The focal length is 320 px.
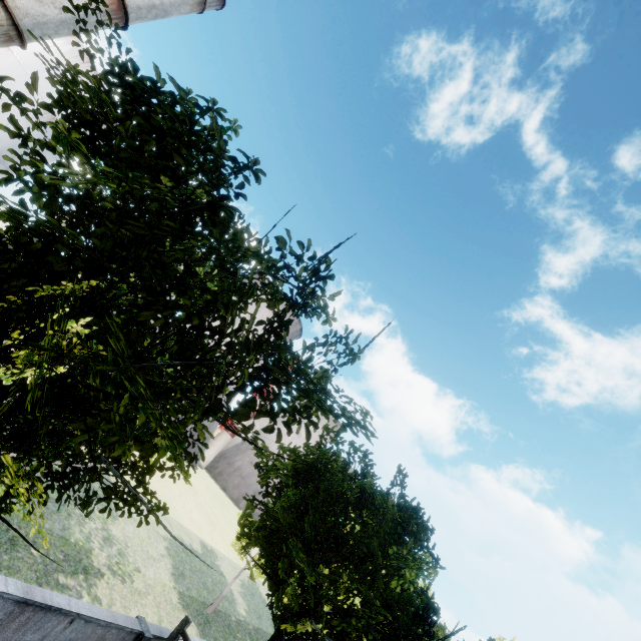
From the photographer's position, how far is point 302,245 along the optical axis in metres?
6.09

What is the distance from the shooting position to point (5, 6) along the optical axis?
2916 centimetres

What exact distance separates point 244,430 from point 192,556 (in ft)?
84.8

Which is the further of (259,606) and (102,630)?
(259,606)

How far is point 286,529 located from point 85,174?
12103 millimetres

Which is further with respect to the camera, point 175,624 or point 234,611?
point 234,611

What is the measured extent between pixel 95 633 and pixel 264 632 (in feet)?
93.4

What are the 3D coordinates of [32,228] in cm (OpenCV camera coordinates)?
(-432, -137, 481)

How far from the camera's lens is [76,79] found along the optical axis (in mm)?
3059

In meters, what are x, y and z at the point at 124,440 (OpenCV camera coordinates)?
(-2.55, 1.56, 4.17)

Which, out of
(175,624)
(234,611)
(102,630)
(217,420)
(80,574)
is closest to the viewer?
(102,630)

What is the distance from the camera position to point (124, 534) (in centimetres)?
1595

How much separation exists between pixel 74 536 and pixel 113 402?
12390 millimetres

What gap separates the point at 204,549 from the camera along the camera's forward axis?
2689 centimetres

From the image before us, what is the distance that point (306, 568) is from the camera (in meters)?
10.1

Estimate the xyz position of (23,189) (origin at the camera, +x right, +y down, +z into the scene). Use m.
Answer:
(-4.60, -2.03, 4.97)

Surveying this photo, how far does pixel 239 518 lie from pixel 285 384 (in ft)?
60.9

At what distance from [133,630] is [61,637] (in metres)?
0.76

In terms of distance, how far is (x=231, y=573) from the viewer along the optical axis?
2847cm

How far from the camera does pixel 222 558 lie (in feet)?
98.3

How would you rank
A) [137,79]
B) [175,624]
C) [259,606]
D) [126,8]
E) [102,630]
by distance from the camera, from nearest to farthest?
[102,630]
[137,79]
[175,624]
[259,606]
[126,8]

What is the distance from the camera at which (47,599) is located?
2600mm

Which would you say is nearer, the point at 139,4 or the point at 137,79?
the point at 137,79
